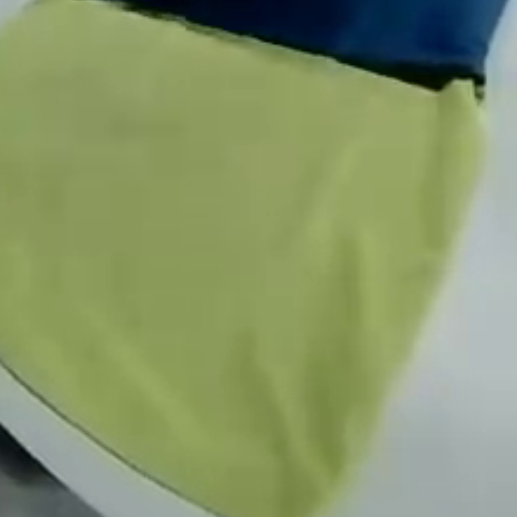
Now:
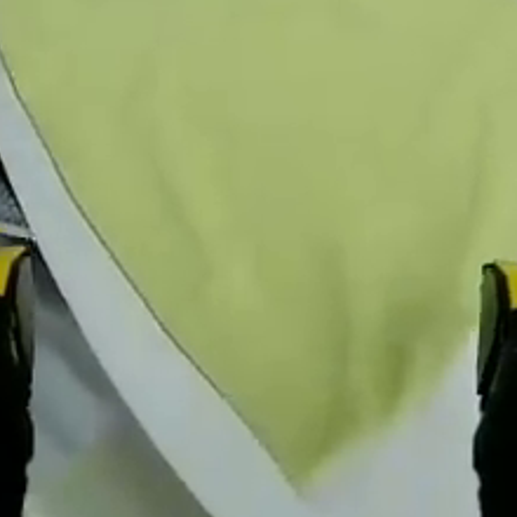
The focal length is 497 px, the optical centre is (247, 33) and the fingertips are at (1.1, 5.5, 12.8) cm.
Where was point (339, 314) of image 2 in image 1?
[269, 414]
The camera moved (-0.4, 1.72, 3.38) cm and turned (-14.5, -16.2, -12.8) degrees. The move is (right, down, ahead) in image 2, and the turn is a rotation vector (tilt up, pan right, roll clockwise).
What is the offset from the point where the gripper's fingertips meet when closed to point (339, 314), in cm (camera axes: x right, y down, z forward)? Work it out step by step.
In image 1: (269, 414)
Lens distortion: too large to triangulate
Depth ≈ 13.2 cm
Right of the camera ≈ 2.8 cm
Down from the camera ≈ 8.6 cm
From the fingertips = (right, down, depth) - fingertips = (2.8, 8.6, 13.2) - (1.1, 5.5, 12.8) = (1.7, 3.1, 0.4) cm
Is that point where the fingertips would close? no
